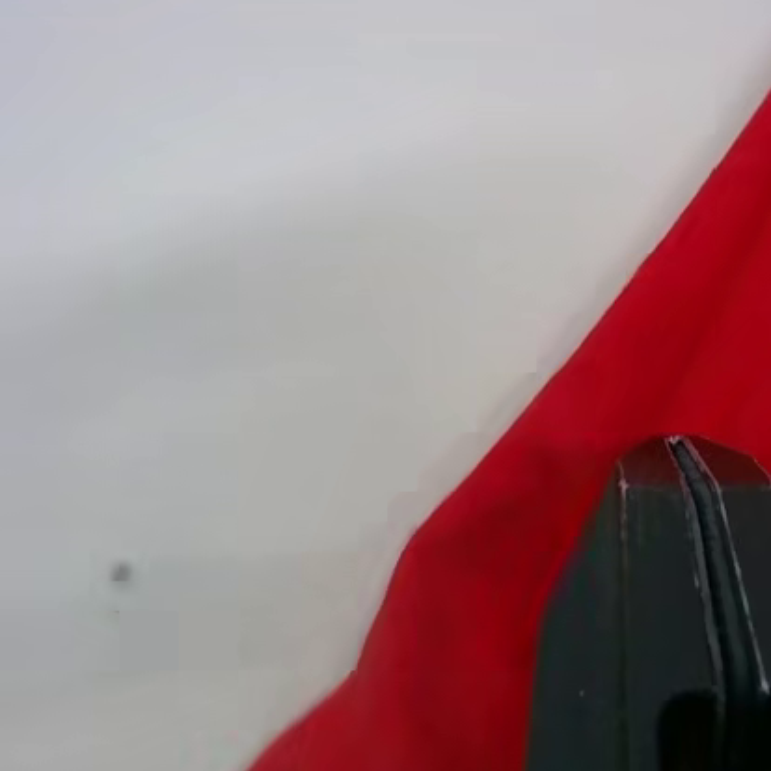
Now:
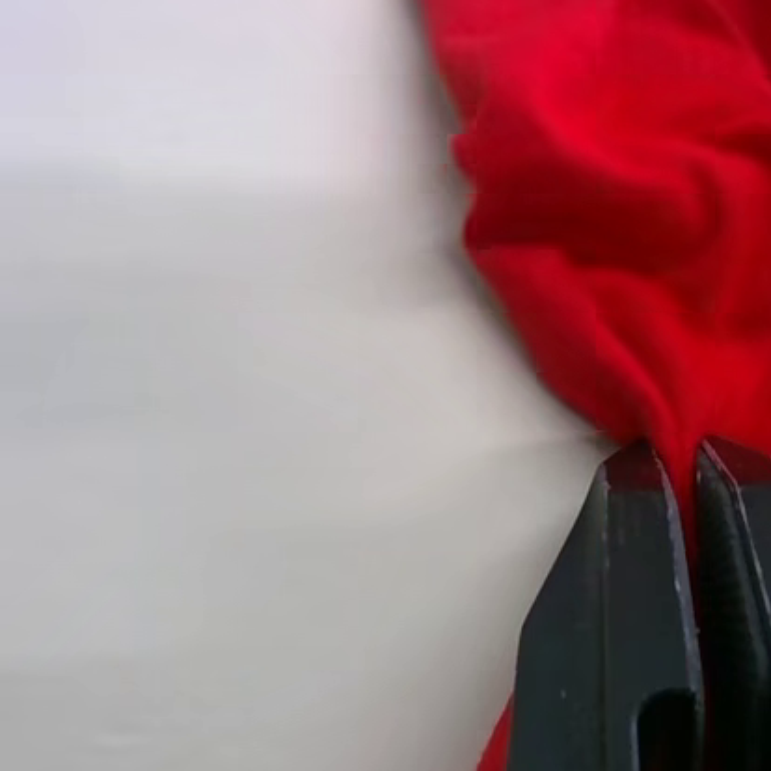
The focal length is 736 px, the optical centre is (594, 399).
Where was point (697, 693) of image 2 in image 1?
on the gripper
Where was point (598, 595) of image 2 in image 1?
on the gripper
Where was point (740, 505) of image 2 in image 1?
on the gripper
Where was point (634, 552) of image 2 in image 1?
on the gripper
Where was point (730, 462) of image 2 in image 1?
on the gripper
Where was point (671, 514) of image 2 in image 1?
on the gripper
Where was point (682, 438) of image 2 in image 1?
moved
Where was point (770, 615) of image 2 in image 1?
on the gripper
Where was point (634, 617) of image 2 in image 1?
on the gripper
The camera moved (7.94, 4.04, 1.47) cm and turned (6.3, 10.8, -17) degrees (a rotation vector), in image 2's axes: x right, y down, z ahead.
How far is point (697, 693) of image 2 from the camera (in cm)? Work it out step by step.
In image 1: it moves with the camera, so can't triangulate
Depth ~ 5.7 cm
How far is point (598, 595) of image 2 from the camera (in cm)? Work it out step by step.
In image 1: it moves with the camera, so can't triangulate
Depth ~ 6.4 cm
